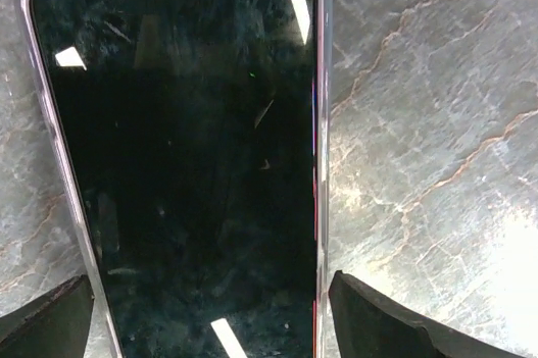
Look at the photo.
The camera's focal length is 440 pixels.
(1) Verify: TCP axis passes within 4 cm of the phone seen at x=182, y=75.
Solution: no
(2) How far away along the pointing direction is the phone from the gripper fingertips in centimeters? Tell me briefly.
Solution: Close to 2.4 cm.
